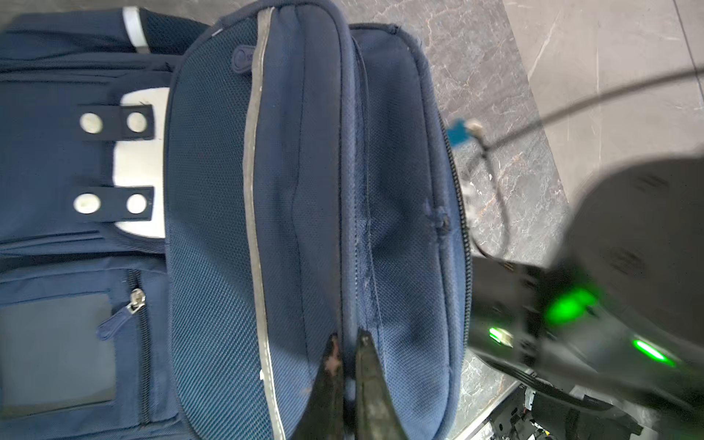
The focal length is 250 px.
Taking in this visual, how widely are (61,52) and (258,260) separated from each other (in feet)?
0.979

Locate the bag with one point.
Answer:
(304, 191)

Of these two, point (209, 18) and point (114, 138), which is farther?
point (209, 18)

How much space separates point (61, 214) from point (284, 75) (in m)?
0.228

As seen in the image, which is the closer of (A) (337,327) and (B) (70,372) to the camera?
(A) (337,327)

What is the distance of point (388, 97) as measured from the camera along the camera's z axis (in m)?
0.116

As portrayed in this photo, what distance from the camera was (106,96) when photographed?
0.223 meters

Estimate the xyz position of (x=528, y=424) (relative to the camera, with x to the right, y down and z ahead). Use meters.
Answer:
(0.302, 0.341, 0.418)

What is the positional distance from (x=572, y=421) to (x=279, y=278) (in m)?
0.468

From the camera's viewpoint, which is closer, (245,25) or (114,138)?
(245,25)

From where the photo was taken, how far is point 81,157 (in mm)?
210

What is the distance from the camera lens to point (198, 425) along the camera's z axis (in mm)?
135

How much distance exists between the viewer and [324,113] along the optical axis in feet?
0.339

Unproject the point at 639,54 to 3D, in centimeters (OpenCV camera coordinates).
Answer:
(46.8, -23.5, 39.7)

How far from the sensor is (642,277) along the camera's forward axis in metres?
0.082

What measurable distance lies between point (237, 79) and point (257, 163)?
0.183ft

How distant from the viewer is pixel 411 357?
0.356 feet

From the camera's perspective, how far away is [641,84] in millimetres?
407
